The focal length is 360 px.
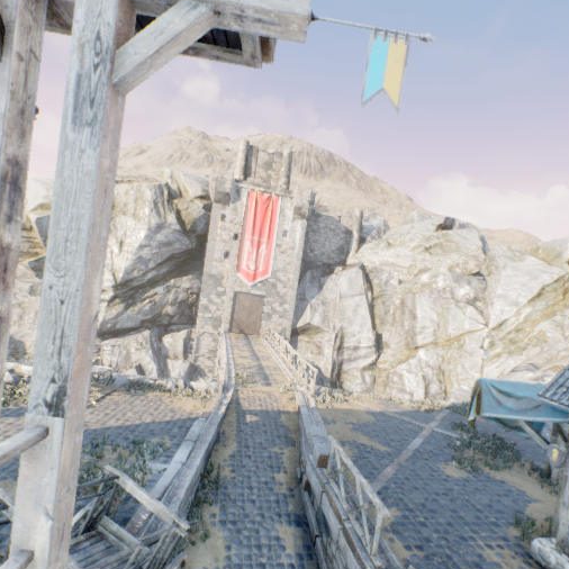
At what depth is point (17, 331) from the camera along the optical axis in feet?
99.9

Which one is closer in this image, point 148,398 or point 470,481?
point 470,481

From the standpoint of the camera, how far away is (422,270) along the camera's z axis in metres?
34.8

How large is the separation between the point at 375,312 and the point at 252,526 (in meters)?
28.3

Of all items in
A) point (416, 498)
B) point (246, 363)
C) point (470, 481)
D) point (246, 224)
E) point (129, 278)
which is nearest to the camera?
point (416, 498)

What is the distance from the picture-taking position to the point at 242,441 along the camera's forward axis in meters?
12.6

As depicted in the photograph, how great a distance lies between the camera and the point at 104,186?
2.53m

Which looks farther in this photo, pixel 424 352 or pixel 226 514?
pixel 424 352

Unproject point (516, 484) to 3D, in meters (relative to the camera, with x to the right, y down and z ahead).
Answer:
(7.23, 6.22, 10.53)

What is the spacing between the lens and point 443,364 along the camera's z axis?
92.1 feet

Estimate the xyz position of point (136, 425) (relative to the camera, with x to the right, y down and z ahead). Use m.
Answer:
(-4.65, 4.49, 11.31)

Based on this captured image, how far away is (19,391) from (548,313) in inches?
1265

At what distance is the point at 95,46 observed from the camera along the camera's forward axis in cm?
243

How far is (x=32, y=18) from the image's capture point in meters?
2.57

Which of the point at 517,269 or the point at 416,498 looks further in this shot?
the point at 517,269

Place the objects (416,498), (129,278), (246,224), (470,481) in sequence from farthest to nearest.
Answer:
(246,224), (129,278), (470,481), (416,498)

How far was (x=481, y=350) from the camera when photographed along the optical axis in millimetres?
26517

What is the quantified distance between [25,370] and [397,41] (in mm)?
16373

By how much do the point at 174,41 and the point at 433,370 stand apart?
98.2ft

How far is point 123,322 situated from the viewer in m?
32.3

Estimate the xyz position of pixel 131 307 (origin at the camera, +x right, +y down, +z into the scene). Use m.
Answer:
(-13.63, 2.17, 32.65)

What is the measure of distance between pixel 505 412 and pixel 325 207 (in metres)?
31.7

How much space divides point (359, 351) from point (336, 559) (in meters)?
26.5
